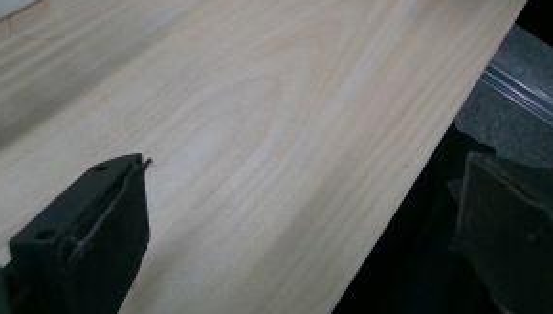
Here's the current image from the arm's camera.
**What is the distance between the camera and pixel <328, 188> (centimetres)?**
13.9 cm.

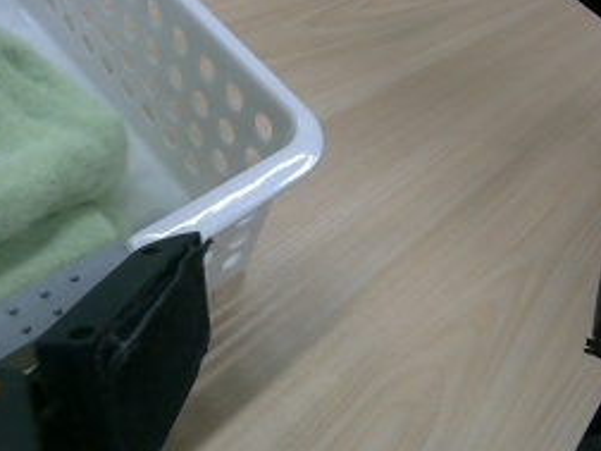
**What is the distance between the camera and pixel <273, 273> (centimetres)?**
21.6 cm.

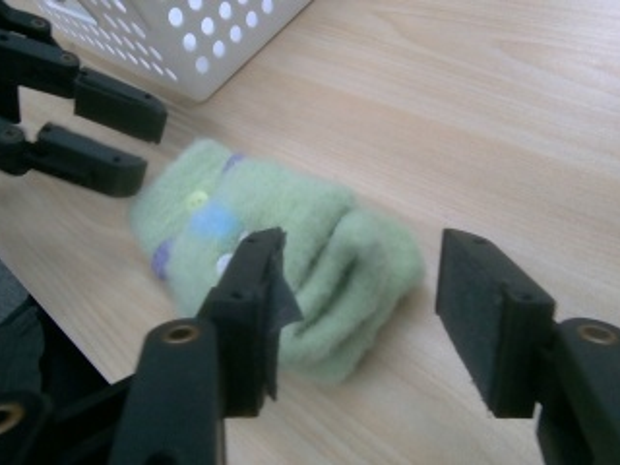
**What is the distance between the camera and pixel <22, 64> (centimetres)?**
18.7 cm.

